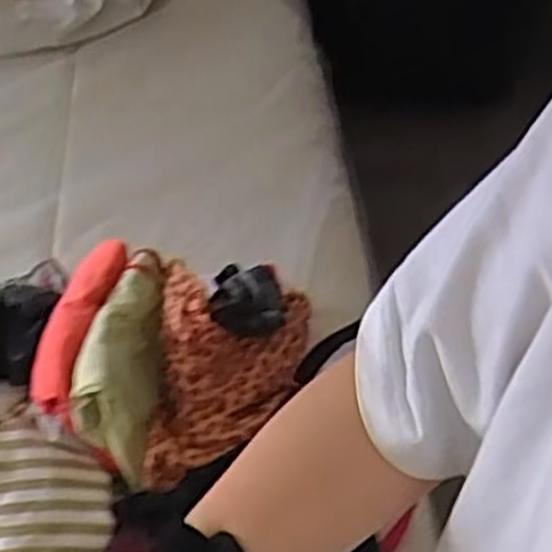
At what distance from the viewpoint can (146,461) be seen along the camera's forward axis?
912 mm

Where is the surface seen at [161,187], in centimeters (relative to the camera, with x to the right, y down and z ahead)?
(-19.6, -15.2, 148.5)

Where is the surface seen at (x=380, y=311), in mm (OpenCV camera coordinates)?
(54, 18, 445)

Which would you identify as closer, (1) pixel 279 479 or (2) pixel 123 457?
(1) pixel 279 479

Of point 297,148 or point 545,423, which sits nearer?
point 545,423

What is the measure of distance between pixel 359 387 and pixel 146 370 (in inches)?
23.61

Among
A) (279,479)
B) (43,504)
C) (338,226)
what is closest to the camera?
(279,479)

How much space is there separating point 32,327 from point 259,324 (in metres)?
0.268

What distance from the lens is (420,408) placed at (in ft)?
1.288

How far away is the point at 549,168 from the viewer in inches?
12.41

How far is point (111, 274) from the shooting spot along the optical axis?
1.016m

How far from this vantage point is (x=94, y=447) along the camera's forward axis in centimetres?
92.5

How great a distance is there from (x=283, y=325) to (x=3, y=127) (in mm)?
729

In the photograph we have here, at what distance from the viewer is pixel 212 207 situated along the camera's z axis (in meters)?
1.450

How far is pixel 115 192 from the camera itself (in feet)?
4.756

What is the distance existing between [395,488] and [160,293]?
2.121 ft

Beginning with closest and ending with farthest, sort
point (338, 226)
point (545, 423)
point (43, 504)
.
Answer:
1. point (545, 423)
2. point (43, 504)
3. point (338, 226)

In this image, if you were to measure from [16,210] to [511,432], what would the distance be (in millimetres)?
1210

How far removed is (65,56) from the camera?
1.702 meters

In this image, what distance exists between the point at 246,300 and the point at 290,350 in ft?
0.279

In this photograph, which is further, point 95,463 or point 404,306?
point 95,463

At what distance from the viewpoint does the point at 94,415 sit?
2.951 feet

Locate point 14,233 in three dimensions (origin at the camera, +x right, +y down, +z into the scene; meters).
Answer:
(-0.423, -0.070, 1.411)
